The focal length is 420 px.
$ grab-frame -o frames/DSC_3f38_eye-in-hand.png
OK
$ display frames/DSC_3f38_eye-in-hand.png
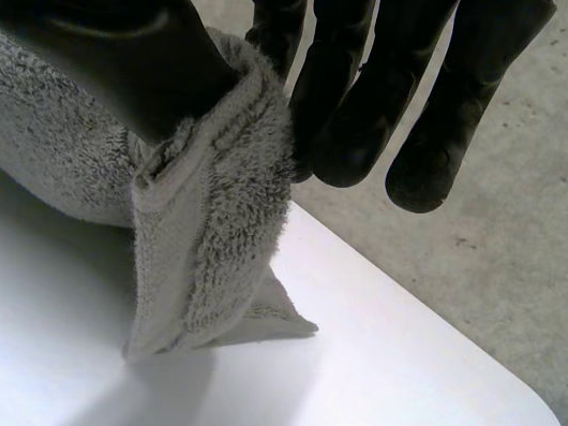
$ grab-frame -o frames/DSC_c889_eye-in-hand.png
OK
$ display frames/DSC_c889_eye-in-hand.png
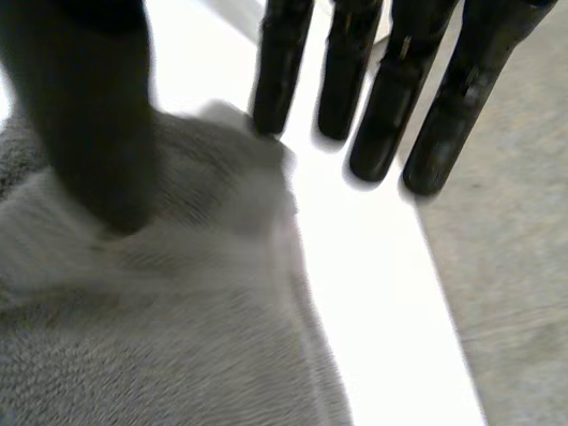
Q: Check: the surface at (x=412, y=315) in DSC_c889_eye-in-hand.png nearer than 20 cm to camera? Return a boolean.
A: false
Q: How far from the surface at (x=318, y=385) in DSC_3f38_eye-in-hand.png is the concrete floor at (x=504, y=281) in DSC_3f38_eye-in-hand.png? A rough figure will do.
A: 36 cm
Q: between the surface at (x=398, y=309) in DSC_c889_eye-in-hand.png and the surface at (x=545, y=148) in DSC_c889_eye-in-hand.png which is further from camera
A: the surface at (x=545, y=148) in DSC_c889_eye-in-hand.png
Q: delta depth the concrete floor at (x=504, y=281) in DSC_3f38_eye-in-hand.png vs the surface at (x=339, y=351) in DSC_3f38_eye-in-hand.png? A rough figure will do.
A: 16 cm
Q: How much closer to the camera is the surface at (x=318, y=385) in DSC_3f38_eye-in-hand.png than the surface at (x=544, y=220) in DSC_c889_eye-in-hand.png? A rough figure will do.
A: 22 cm
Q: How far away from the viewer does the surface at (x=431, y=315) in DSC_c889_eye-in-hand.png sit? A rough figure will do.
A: 56 cm
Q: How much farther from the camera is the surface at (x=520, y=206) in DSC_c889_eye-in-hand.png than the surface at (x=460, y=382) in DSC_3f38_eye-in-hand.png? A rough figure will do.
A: 11 cm
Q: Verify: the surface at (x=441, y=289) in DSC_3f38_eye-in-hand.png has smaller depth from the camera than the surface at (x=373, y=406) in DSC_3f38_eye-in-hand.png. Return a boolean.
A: false
